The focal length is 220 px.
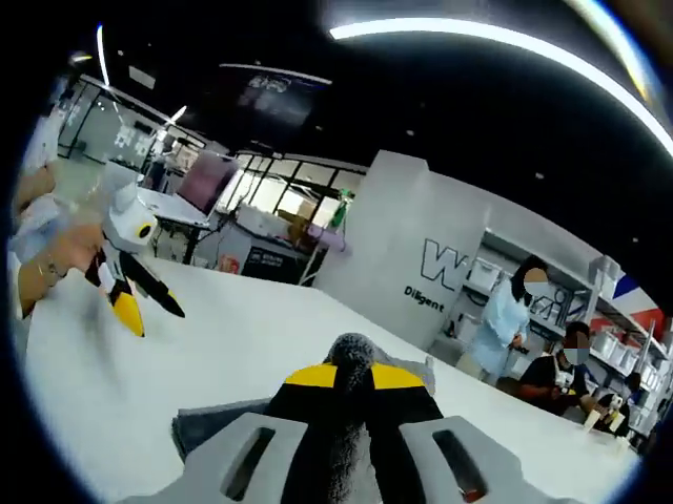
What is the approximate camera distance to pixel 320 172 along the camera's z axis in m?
4.223

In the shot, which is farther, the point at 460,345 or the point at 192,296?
the point at 460,345

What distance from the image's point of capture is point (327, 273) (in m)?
2.940

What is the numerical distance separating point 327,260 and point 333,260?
9.0cm

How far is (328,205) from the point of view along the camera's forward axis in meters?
3.987

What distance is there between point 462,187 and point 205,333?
3.031m

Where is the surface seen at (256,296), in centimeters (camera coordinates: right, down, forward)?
(-29.3, 10.6, 66.0)

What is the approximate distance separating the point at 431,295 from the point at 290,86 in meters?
2.495

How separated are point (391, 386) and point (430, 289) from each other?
265.6cm

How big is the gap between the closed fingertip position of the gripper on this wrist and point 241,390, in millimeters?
254

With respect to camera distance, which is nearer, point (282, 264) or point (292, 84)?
point (292, 84)

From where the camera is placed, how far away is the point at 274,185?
4708 mm

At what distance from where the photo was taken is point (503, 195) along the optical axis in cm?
230.9

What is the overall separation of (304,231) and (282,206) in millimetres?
2014

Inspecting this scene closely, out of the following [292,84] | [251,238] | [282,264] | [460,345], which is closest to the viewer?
[292,84]

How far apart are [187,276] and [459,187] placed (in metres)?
2.975

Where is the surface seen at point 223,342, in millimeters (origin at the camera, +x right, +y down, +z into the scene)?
(-233, 148, 349)

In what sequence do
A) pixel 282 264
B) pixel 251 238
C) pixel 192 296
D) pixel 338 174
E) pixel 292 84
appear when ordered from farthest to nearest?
pixel 338 174 > pixel 282 264 > pixel 251 238 > pixel 292 84 > pixel 192 296

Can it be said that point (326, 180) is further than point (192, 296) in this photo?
Yes

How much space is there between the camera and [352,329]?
0.823 meters

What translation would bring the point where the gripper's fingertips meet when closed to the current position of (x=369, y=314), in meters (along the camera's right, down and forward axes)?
(0.253, 0.590, 2.618)

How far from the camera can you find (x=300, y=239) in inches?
112.10

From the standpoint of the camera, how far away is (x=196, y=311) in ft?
1.260

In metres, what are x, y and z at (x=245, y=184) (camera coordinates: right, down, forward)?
(-2.684, -2.060, 5.115)

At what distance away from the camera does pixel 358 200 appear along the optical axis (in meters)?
2.942

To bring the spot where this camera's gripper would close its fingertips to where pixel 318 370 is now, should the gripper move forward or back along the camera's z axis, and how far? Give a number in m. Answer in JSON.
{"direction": "back", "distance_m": 0.031}

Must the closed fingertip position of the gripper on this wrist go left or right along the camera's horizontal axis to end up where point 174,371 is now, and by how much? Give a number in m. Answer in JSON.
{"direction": "left", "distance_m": 0.252}
